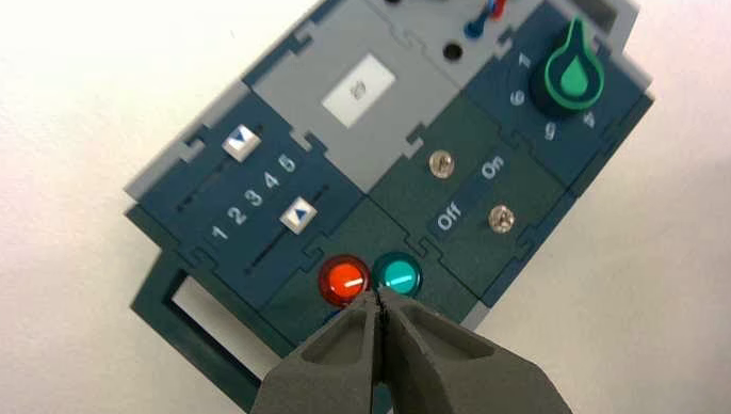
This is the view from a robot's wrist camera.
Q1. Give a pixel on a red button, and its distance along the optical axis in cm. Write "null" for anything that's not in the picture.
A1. <343, 280>, 28 centimetres

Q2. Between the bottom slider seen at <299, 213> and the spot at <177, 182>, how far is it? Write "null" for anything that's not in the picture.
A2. 8 centimetres.

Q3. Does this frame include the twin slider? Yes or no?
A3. Yes.

